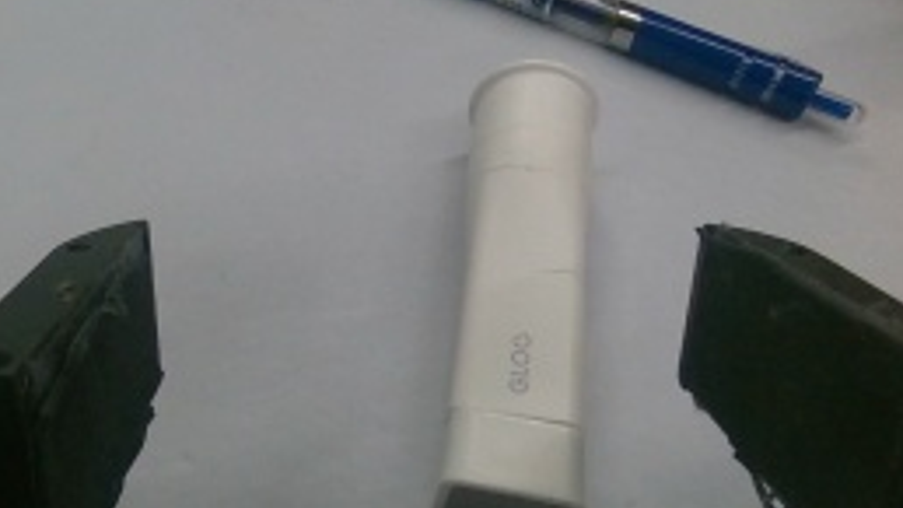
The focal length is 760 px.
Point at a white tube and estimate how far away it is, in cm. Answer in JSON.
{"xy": [519, 303], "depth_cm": 12.3}
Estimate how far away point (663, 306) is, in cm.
14.7
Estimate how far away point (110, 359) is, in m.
0.08
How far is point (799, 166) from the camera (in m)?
0.17
